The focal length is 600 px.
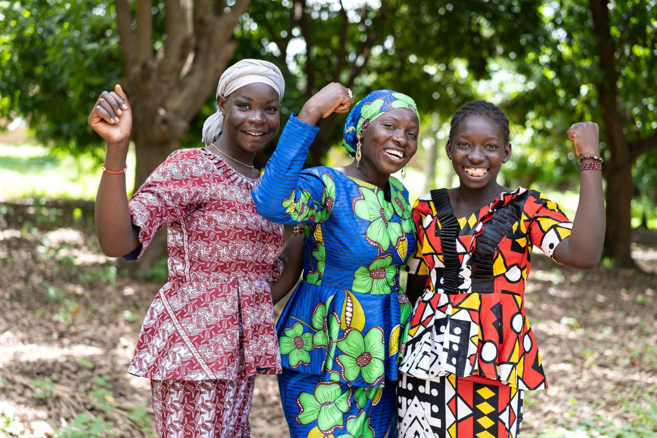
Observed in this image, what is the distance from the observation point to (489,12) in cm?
907

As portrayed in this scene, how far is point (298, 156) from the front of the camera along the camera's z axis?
2.27 m

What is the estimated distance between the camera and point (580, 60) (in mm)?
9555

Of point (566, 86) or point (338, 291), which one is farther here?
point (566, 86)

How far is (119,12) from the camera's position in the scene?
22.2ft

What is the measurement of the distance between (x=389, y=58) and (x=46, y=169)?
18238 mm

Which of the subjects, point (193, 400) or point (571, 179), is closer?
point (193, 400)

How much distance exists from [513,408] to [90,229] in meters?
9.77

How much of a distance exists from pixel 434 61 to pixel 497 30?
58.3 inches

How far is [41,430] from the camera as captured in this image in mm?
3621

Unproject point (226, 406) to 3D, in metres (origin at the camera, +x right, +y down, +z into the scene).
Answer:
(-0.42, 0.77, 2.47)

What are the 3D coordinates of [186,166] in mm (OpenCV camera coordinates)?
(-556, -207, 2355)

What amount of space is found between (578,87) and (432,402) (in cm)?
848

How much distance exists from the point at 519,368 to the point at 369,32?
833cm

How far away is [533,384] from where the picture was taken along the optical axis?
244cm

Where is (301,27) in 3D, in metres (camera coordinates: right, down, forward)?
(-0.44, -3.10, 9.70)

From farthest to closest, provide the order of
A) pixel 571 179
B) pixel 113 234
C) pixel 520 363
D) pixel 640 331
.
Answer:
pixel 571 179, pixel 640 331, pixel 520 363, pixel 113 234

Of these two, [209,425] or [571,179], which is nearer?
[209,425]

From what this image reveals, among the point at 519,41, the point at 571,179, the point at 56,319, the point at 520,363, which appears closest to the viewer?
the point at 520,363

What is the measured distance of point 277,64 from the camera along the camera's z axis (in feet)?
31.0

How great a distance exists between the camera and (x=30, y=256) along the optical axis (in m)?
8.22

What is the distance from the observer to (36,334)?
18.5 ft

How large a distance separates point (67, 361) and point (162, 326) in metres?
3.15
